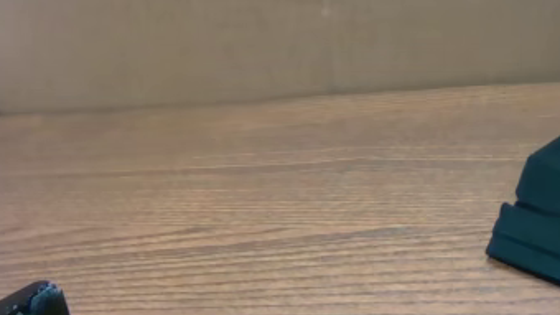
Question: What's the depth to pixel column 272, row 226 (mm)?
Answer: 439 mm.

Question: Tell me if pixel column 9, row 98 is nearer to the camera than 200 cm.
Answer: Yes.

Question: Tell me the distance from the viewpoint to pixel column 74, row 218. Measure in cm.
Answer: 50.8 cm.

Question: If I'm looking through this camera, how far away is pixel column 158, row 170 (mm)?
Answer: 558 mm.

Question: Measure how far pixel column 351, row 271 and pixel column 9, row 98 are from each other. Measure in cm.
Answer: 60.6 cm.

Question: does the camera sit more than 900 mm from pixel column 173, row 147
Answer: No.

